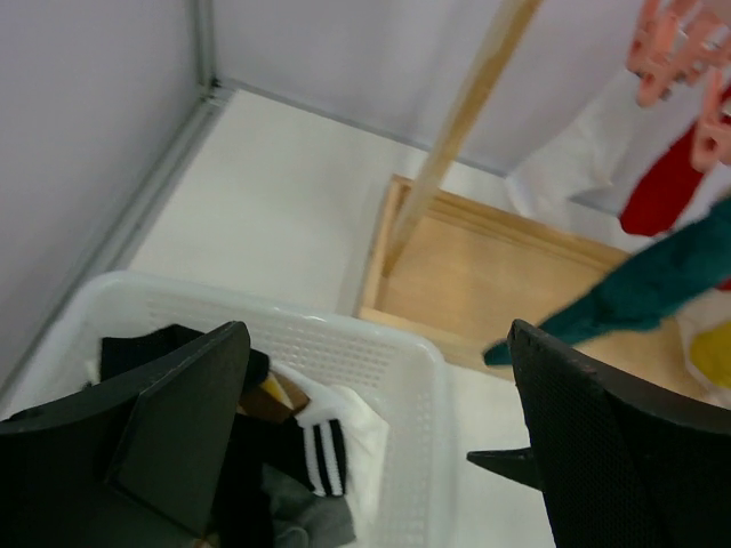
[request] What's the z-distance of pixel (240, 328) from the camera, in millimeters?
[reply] 144 millimeters
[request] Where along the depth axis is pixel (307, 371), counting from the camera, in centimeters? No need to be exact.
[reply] 49 centimeters
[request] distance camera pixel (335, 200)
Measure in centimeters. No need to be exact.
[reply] 65 centimeters
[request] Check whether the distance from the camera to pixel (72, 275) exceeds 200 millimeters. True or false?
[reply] true
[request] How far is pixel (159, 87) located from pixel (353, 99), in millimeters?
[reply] 292 millimeters
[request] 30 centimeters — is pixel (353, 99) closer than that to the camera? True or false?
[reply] false
